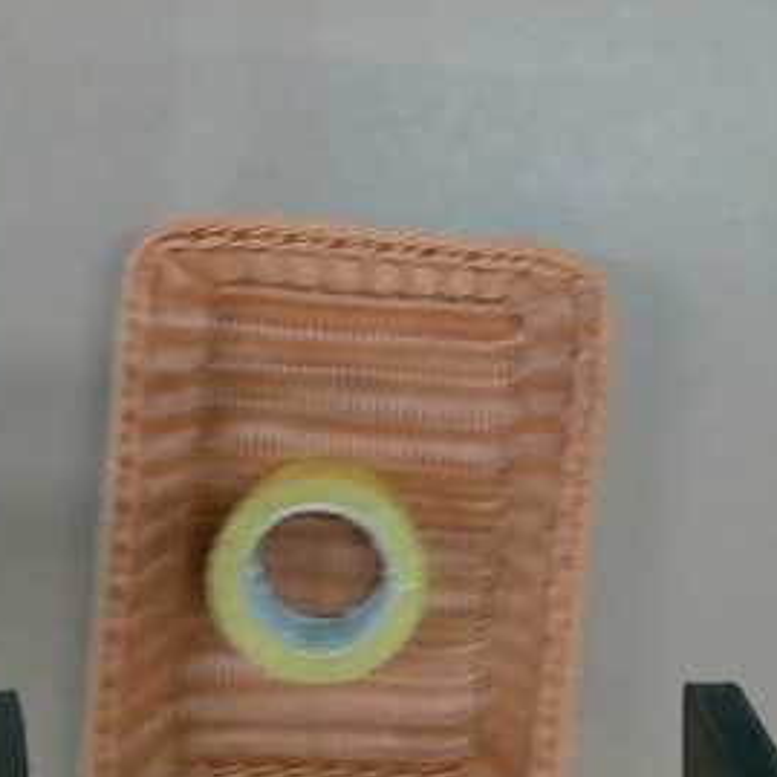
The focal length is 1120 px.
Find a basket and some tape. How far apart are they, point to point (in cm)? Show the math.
Basket: at (437, 365), depth ~ 62.0 cm
Tape: at (301, 648), depth ~ 59.1 cm
Difference in the image plane ~ 16.5 cm
Depth difference = 62.0 - 59.1 = 2.9 cm
Distance = sqrt(difference in the image plane**2 + depth difference**2) = sqrt(16.5**2 + 2.9**2) = 16.8 cm
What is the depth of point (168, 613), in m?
0.611
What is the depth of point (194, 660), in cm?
62.9
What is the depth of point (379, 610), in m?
0.592
